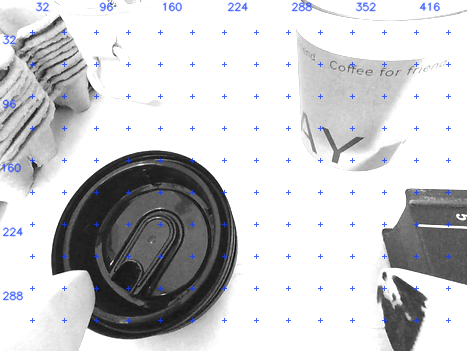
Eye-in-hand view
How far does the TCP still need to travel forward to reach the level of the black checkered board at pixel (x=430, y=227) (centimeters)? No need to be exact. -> 4
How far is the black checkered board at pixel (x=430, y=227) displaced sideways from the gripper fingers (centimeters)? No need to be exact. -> 9 to the right
